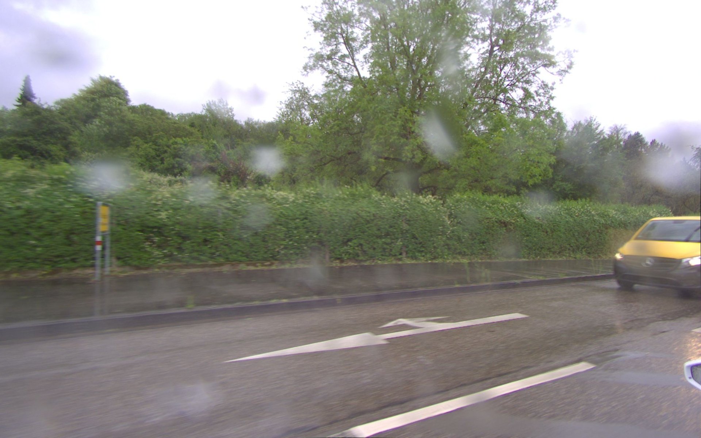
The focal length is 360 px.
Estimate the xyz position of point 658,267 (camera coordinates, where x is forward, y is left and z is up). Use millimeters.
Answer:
(8848, -7504, -1085)

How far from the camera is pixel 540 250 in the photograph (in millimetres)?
15550

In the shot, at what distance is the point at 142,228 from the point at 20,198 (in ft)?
8.54

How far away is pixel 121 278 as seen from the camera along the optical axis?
924cm

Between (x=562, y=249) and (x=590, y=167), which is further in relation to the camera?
(x=590, y=167)

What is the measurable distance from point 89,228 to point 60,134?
3470cm

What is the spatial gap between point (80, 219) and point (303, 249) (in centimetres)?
577

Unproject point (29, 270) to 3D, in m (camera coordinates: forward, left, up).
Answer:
(8.41, 7.58, -1.10)

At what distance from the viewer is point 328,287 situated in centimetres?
1151

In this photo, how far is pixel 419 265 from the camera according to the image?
13111mm

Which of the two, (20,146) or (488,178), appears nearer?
(488,178)

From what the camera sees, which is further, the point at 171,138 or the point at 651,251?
the point at 171,138

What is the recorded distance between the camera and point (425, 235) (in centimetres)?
1321

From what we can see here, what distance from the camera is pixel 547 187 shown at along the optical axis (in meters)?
22.6

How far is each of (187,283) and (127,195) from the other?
2727 millimetres

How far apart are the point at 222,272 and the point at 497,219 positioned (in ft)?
35.2

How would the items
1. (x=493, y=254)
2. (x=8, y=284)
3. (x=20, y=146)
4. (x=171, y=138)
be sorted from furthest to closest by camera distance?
(x=171, y=138) > (x=20, y=146) > (x=493, y=254) > (x=8, y=284)

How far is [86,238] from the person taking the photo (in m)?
9.12

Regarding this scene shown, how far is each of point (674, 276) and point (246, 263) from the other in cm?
1106

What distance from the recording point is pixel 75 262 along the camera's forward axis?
8832 mm

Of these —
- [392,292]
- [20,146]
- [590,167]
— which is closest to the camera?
[392,292]

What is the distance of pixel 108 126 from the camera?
169ft

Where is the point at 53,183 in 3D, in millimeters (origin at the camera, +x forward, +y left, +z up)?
(9053, 7537, 917)
